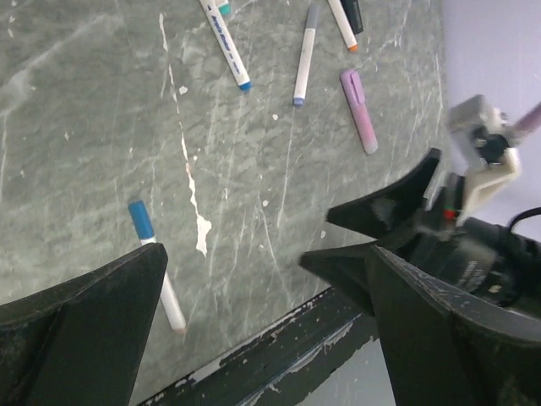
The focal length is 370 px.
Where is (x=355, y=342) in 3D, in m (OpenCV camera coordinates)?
(0.121, 0.198, 0.514)

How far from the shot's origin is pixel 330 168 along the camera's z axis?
46.9 cm

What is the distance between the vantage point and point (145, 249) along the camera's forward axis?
0.130 metres

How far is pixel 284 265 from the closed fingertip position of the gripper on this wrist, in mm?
276

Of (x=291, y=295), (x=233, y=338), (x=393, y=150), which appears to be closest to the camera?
(x=233, y=338)

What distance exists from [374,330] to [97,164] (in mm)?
452

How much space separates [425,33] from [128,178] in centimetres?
59.3

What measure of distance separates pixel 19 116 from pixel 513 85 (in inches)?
30.90

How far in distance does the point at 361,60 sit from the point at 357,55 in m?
0.012

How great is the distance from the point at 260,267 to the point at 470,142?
24.3 centimetres

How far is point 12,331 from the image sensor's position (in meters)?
0.065

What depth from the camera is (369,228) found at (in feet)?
1.160

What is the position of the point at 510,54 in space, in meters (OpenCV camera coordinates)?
(0.454, -0.281, 0.673)

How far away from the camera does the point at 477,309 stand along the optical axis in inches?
3.13

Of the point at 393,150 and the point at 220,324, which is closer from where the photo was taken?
the point at 220,324

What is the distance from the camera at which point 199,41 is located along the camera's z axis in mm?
335

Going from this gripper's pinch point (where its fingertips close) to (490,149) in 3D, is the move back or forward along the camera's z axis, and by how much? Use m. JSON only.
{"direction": "forward", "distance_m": 0.071}

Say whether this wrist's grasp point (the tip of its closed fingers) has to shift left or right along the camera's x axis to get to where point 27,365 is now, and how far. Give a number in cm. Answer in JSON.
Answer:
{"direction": "left", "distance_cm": 4.4}

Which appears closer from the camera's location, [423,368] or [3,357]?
[3,357]

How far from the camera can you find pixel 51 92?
0.256 m

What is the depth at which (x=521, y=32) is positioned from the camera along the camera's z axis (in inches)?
25.66

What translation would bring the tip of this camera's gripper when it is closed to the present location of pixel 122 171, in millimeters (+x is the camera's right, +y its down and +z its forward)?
(-115, -44, 143)

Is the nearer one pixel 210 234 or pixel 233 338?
pixel 210 234

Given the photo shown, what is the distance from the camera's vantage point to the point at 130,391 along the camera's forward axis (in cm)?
11.7

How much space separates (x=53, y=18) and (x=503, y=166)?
1.038ft

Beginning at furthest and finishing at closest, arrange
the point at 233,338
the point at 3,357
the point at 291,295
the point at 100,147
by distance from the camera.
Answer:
1. the point at 291,295
2. the point at 233,338
3. the point at 100,147
4. the point at 3,357

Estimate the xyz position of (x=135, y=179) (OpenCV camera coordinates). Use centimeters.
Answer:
(-10.9, -1.9, 29.9)
